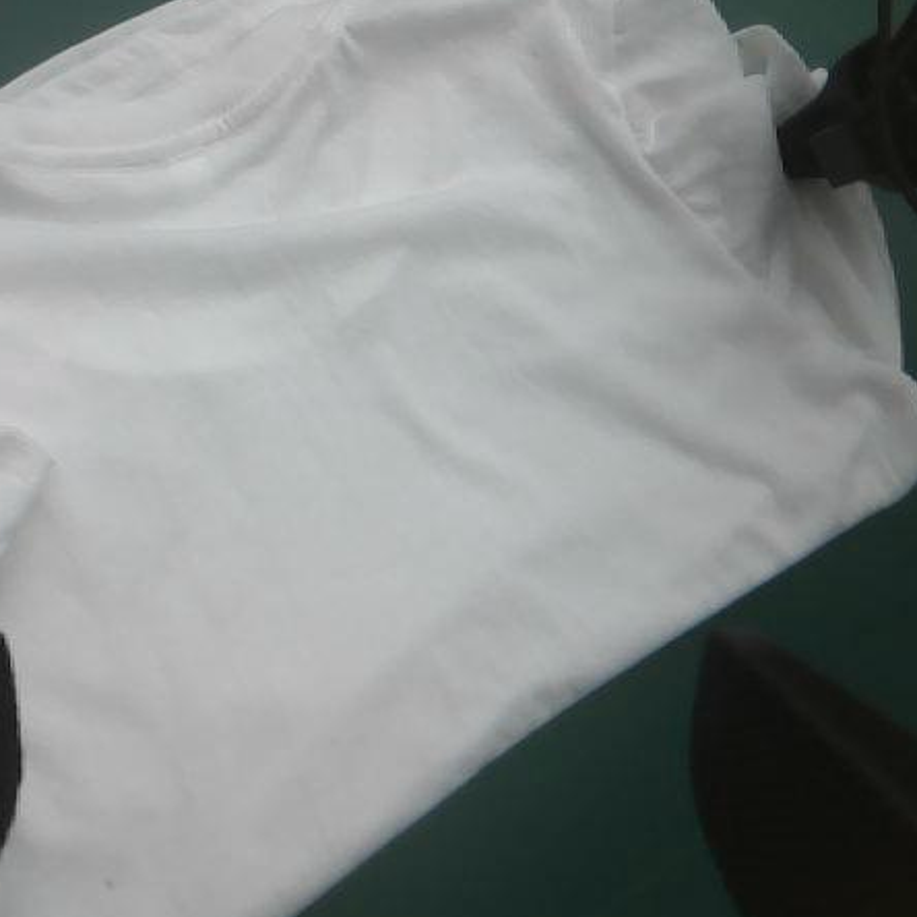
Operator: Relative to the gripper, how far over to the left or right is the fabric near column 314, row 352?
Robot: left: 1.4 cm
